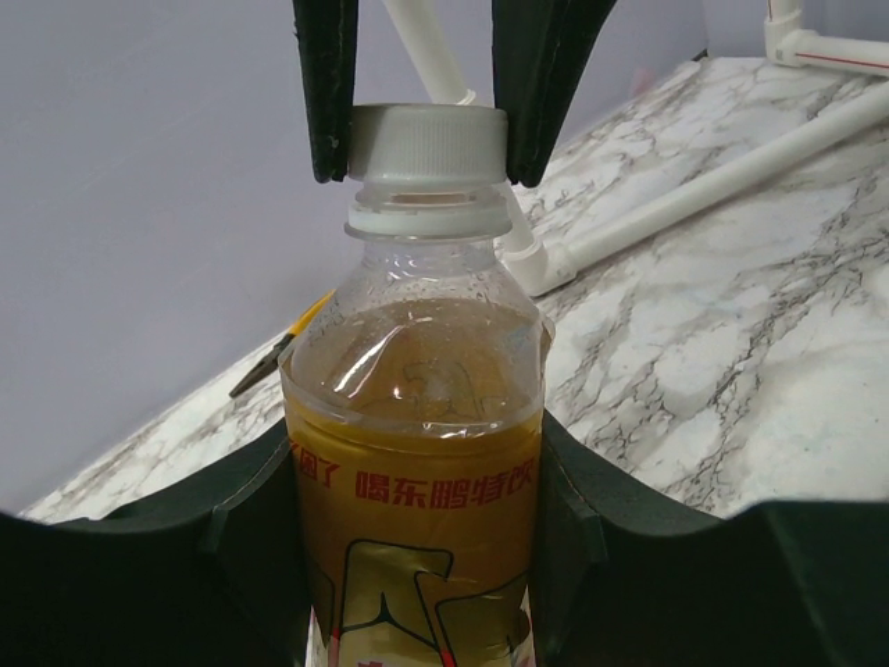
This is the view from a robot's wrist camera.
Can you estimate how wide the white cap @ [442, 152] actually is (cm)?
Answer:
approx. 2.8 centimetres
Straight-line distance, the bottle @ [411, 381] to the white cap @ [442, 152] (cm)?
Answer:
approx. 3.9 centimetres
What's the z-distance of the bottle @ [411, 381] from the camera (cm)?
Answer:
approx. 9.4 centimetres
